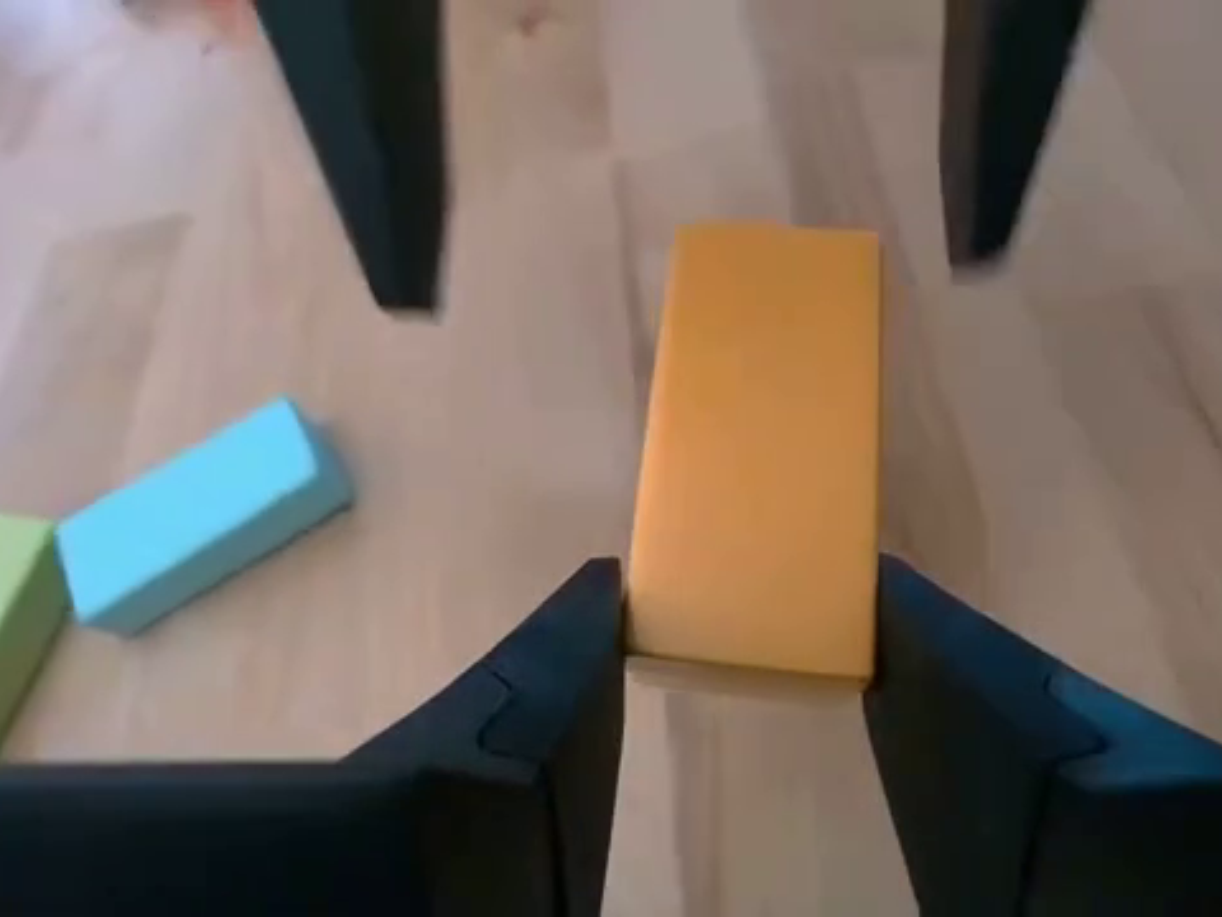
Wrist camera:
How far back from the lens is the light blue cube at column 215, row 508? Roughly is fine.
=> roughly 18 centimeters
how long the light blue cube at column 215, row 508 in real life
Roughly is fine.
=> roughly 6 centimeters
